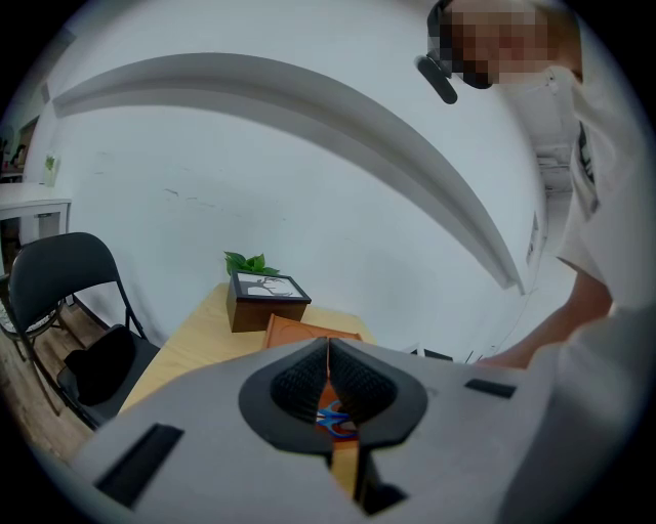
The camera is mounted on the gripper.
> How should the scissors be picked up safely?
Grip them by the handles with the blades closed and pointing away from people.
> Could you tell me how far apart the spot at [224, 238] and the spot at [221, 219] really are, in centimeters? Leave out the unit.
7.3
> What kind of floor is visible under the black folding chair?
A wood-look floor
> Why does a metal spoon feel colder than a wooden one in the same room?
Metal conducts heat away from your hand faster than wood does.
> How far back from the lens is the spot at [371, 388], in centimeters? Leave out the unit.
6.2
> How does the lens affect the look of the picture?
It is a wide fisheye view with curved lines and dark corners.
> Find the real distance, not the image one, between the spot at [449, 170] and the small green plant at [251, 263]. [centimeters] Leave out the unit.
87.0
